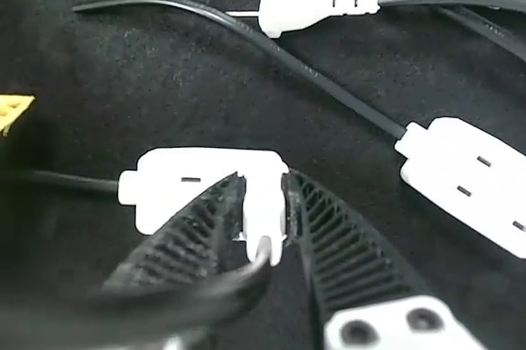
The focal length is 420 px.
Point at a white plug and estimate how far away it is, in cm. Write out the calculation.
Location: (487, 185)
Edges: (454, 217), (502, 142)
Span in pixels = √((502 − 454)² + (217 − 142)²) = 89 px
Actual span ≈ 2.8 cm
Distance from the camera = focal length × actual span / span in pixels = 420 × 2.8 / 89 = 13.2 cm
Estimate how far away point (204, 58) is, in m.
0.151
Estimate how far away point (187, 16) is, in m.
0.149
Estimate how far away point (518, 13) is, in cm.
14.7
